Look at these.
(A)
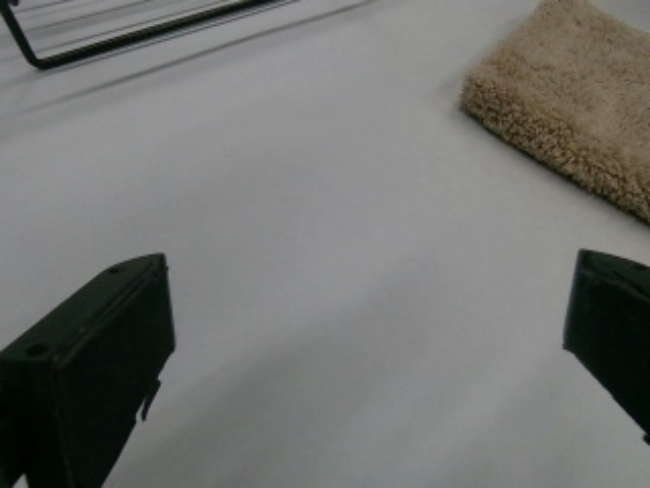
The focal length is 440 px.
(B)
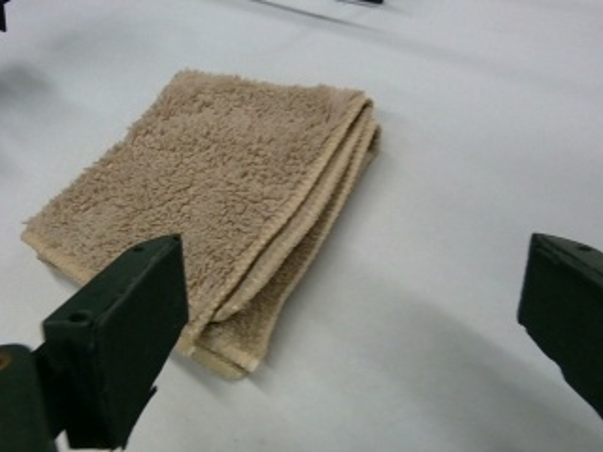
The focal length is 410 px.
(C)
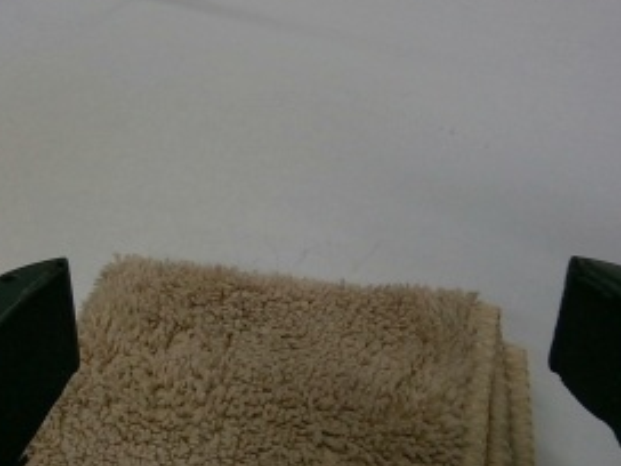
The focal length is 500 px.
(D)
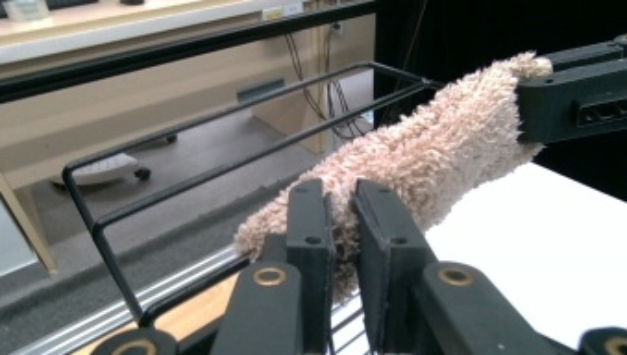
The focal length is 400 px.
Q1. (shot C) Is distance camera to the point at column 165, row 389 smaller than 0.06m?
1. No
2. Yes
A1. 1

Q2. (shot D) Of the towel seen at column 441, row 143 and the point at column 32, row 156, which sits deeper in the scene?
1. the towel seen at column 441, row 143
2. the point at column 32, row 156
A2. 2

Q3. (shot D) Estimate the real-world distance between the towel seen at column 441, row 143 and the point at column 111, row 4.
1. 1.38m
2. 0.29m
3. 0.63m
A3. 1

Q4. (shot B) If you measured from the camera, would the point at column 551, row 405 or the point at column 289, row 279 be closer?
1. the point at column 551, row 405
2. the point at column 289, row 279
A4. 1

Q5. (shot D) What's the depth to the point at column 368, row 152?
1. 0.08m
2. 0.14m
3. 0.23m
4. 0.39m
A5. 2

